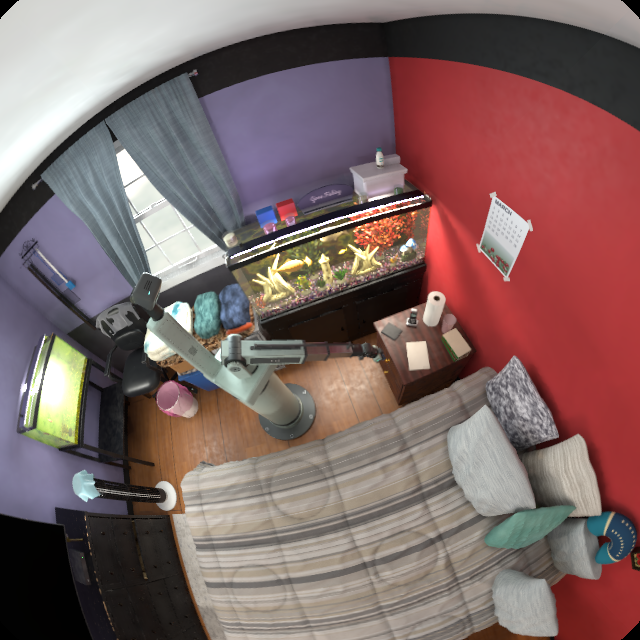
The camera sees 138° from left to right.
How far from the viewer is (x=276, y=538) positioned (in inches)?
40.72

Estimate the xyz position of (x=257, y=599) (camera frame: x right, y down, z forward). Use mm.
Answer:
(-331, 1481, 809)

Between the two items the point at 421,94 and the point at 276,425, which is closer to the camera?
the point at 421,94

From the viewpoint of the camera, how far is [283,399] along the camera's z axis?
160.9 centimetres

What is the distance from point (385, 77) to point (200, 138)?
1.131 meters

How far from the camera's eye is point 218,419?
83.27 inches

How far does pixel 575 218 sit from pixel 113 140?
2124mm

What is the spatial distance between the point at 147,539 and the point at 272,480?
1.329 m

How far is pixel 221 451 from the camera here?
1.945 meters

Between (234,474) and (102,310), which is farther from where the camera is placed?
(102,310)

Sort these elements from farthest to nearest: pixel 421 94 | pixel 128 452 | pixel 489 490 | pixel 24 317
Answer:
pixel 128 452
pixel 24 317
pixel 421 94
pixel 489 490

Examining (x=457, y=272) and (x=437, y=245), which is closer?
(x=457, y=272)

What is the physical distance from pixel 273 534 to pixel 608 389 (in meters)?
1.642

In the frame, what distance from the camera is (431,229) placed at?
5.104ft

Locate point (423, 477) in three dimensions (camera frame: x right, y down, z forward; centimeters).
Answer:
(51.4, 78.3, 108.7)

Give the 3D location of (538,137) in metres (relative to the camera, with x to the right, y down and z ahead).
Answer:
(0.740, -0.618, 0.522)

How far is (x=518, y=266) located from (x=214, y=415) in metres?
2.446

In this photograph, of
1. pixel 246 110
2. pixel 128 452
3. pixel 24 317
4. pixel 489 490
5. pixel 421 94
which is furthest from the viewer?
pixel 128 452

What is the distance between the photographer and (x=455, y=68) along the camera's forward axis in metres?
0.650

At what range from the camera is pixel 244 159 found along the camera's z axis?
1.319 m

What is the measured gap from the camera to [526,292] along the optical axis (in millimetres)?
917

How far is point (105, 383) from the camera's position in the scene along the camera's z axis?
6.940ft

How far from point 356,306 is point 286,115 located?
1.373m
